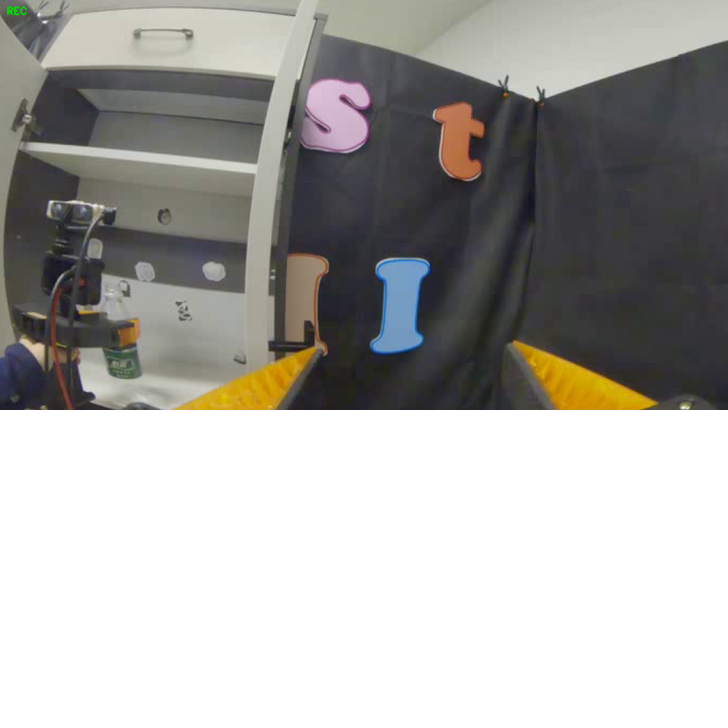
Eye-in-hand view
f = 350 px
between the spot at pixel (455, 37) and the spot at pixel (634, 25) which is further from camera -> Seen from the camera, of the spot at pixel (455, 37) and the spot at pixel (634, 25) the further one is the spot at pixel (455, 37).
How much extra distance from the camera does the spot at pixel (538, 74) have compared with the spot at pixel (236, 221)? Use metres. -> The additional distance from the camera to the spot at pixel (538, 74), beyond the spot at pixel (236, 221), is 0.47 metres.
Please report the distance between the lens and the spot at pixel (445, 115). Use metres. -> Measured from the camera, the spot at pixel (445, 115) is 1.00 metres away.
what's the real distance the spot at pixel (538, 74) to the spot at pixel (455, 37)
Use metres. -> The real-world distance between the spot at pixel (538, 74) and the spot at pixel (455, 37) is approximately 0.94 metres.
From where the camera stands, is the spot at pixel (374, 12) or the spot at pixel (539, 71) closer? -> In the comparison between the spot at pixel (374, 12) and the spot at pixel (539, 71), the closer to the camera is the spot at pixel (539, 71).
